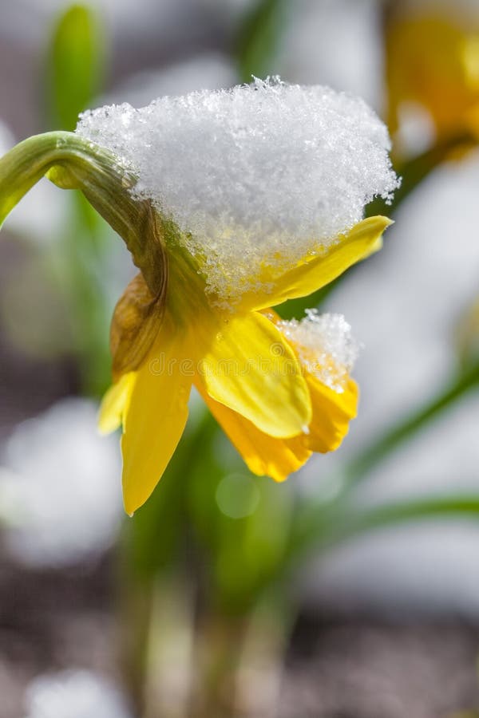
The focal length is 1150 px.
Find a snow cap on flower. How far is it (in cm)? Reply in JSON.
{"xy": [251, 173], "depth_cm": 13.3}
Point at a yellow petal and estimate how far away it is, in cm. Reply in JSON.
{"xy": [153, 421], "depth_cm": 14.5}
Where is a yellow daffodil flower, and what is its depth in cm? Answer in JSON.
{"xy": [227, 372], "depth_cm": 14.4}
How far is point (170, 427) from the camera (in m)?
0.145
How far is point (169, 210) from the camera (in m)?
0.140
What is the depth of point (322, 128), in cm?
13.6
